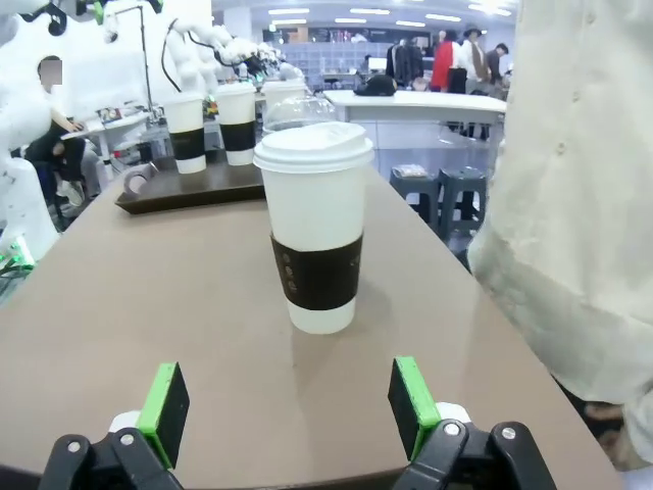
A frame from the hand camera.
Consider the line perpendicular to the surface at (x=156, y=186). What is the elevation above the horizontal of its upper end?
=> ~89°
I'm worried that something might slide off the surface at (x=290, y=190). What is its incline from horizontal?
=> ~82°
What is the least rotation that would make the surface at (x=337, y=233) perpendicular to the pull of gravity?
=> ~89°
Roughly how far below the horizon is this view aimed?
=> ~29°
